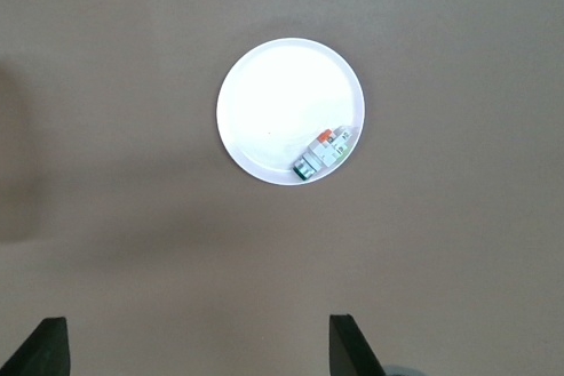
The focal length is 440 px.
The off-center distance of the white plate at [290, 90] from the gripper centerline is 9.4 cm right.
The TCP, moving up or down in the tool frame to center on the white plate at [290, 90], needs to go 10.3 cm up.
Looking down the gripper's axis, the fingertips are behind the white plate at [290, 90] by 41.6 cm.
